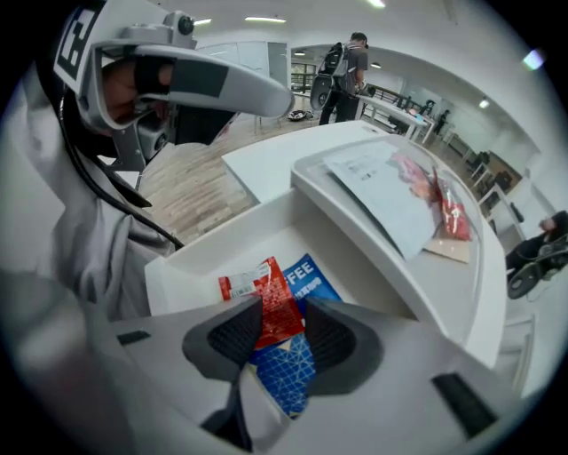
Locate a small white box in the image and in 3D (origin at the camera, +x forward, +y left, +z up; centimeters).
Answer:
[205, 259], at (9.6, 6.3, -2.4)

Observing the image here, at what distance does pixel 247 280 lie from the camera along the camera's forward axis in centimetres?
10.5

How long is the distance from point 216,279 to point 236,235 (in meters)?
0.05

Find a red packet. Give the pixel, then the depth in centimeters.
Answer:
(267, 298), 9.8 centimeters

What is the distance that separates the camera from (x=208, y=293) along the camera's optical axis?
101mm

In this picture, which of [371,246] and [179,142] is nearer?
[371,246]

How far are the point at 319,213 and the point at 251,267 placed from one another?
0.08 m

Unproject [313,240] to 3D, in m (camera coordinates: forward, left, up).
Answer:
(0.121, -0.026, -0.010)

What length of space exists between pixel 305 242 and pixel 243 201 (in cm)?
116.4

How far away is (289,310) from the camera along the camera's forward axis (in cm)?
9.4

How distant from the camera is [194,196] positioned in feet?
4.01

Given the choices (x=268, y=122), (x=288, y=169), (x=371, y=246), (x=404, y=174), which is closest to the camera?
(x=371, y=246)

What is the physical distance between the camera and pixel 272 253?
0.12 meters

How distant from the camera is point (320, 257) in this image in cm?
11.3

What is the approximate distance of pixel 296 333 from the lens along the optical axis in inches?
3.47

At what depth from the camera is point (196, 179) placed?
1359 millimetres

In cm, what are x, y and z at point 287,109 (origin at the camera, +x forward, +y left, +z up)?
(7.2, -0.1, 8.0)

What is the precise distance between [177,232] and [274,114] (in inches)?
52.81

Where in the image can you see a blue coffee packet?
(292, 369)

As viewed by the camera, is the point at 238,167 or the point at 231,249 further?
the point at 238,167
